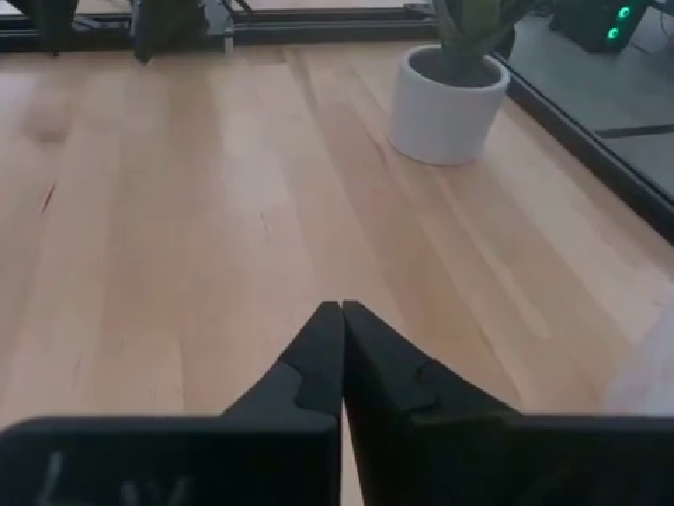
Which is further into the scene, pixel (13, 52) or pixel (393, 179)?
Pixel (13, 52)
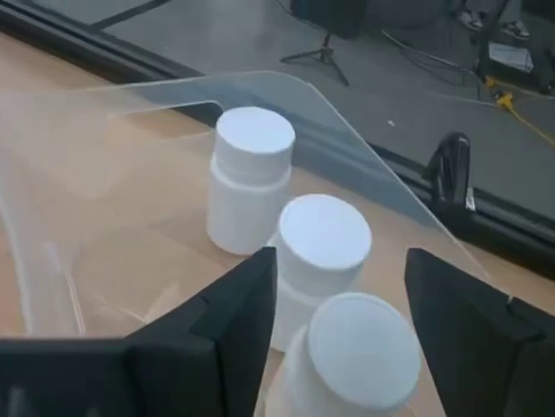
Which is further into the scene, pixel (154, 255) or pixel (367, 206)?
Pixel (367, 206)
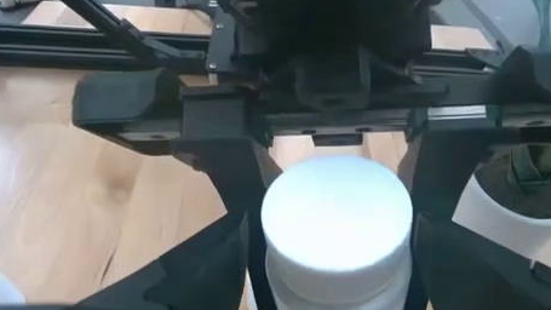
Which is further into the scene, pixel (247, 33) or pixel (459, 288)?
Pixel (247, 33)
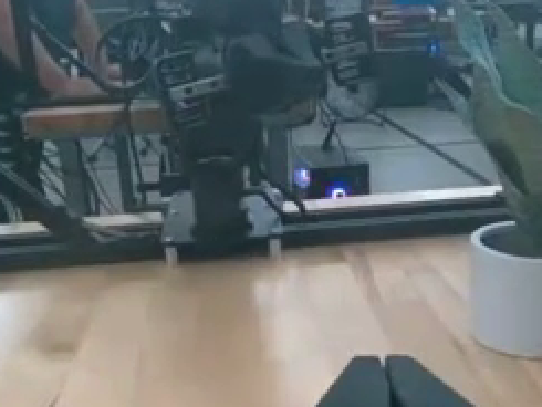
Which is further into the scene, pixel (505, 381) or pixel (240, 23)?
Pixel (240, 23)
